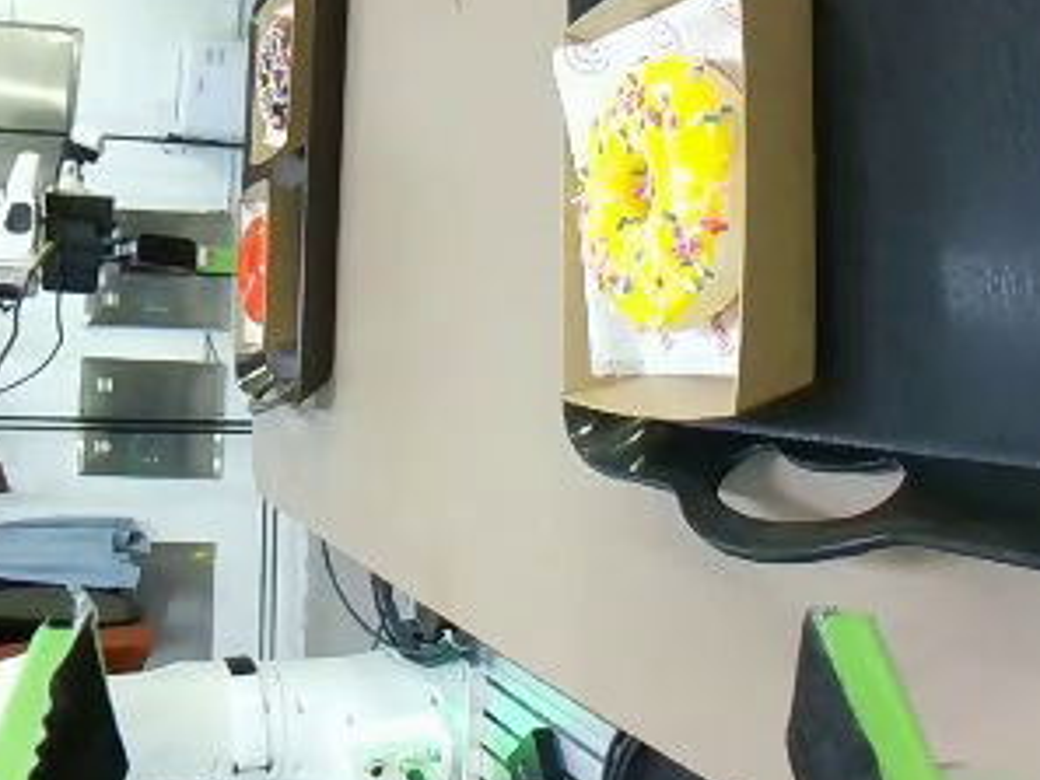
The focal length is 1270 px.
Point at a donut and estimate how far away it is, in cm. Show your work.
Location: (656, 194)
Edge pixels: (660, 57), (660, 330)
Apparent size = 330 − 57 = 273 px
Real size ≈ 8.8 cm
Distance = focal length × real size / apparent size = 1270 × 8.8 / 273 = 40.9 cm
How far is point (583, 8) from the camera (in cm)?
50.1
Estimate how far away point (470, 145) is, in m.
0.67
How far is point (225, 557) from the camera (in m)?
4.41
